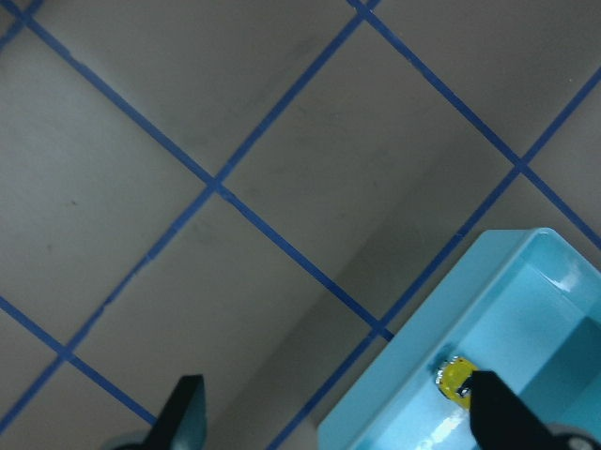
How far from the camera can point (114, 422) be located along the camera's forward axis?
47.2 centimetres

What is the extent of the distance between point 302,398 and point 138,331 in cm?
19.4

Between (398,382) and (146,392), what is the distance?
0.884 ft

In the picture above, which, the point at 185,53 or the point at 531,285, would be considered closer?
the point at 185,53

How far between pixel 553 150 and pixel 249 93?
1.107 feet

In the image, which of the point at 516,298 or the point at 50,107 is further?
the point at 516,298

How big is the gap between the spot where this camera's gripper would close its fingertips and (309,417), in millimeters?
363

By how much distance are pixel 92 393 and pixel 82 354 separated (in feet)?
0.145

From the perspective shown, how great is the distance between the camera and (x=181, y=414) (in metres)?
0.119

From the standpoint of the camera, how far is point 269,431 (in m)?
0.484

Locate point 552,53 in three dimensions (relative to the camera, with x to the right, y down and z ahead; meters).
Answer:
(0.267, -0.183, 0.468)

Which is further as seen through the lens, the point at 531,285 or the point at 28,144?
the point at 531,285

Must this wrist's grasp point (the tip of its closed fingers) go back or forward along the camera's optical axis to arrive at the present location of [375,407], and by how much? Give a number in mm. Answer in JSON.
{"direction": "forward", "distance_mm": 250}

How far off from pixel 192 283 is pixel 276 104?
0.210 meters

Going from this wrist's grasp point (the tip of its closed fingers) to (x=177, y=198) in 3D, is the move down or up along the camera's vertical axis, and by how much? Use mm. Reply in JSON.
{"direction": "up", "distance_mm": 85}

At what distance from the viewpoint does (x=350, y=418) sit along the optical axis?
1.422ft

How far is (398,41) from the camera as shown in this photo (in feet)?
1.495

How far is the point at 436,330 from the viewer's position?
415mm

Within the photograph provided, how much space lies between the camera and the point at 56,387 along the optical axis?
0.464 meters

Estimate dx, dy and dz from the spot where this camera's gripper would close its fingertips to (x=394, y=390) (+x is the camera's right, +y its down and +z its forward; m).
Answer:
(0.071, 0.097, 0.243)

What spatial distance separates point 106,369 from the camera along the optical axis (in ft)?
1.527

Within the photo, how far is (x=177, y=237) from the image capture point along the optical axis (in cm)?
45.9

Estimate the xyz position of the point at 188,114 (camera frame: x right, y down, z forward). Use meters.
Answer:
(-0.122, -0.111, 0.448)

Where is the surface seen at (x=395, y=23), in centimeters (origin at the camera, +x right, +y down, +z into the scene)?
(9.4, -20.8, 45.4)

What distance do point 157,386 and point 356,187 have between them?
306 millimetres
